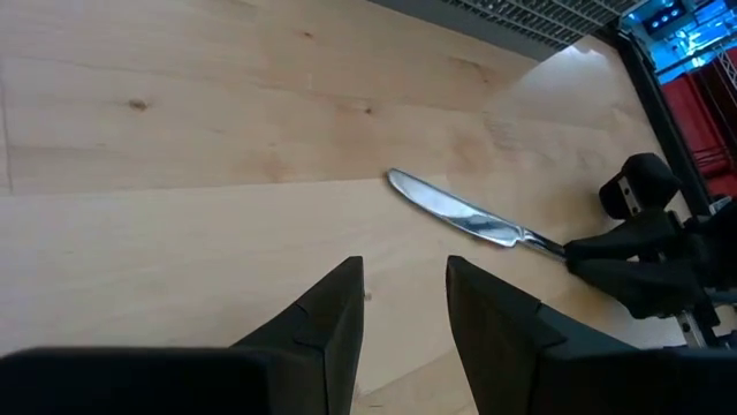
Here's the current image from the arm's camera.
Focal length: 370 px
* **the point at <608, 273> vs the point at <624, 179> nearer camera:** the point at <608, 273>
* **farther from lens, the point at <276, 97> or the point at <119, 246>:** the point at <276, 97>
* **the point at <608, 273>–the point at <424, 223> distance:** 175 millimetres
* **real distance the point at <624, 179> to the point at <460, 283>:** 324 millimetres
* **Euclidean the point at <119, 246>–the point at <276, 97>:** 93 millimetres
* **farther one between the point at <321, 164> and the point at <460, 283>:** the point at <321, 164>
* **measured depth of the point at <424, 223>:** 206 millimetres
